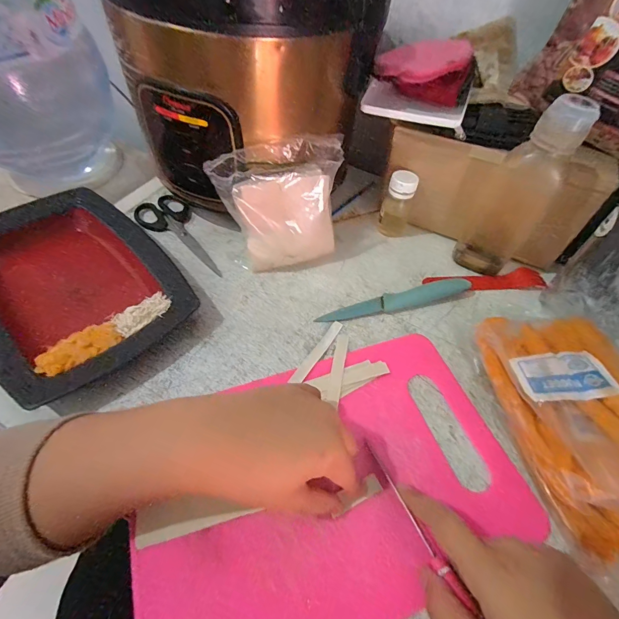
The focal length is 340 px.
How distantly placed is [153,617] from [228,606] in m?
0.045

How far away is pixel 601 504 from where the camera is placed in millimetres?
238

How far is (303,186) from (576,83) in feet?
0.937

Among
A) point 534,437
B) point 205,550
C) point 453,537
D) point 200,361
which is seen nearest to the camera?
point 453,537

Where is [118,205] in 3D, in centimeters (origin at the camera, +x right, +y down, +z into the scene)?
(-24.0, -13.2, 43.5)

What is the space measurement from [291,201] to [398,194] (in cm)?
13.5

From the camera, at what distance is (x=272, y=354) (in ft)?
1.092

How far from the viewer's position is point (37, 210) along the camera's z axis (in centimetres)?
38.9

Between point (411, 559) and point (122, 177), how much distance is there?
683mm

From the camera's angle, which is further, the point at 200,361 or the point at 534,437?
the point at 200,361

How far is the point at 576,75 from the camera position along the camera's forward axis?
32.6 cm

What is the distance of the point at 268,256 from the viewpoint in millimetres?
380

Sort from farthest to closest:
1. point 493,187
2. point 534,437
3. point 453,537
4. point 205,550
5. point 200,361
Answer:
point 493,187 > point 200,361 > point 534,437 > point 205,550 > point 453,537

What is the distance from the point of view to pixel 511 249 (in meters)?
0.393

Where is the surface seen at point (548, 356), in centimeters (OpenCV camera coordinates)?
(20.9, 4.1, 29.4)

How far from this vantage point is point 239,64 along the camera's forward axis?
34.1 centimetres

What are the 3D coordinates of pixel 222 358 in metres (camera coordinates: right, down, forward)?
(-0.083, 0.046, 0.327)

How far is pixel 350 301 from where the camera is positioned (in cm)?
37.8

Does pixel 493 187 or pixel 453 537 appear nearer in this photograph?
pixel 453 537

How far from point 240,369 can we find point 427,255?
27.9 cm

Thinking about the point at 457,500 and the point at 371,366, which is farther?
the point at 371,366

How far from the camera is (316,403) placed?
23.4 cm

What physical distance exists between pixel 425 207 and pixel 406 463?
1.002 feet
